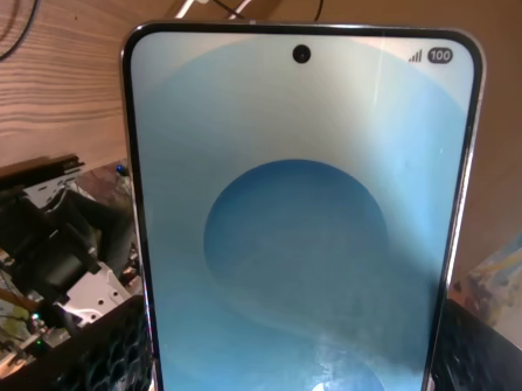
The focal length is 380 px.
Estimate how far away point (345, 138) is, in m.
0.074
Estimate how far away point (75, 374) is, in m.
0.061
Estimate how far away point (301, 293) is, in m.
0.085
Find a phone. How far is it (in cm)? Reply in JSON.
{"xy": [301, 123], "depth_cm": 7.4}
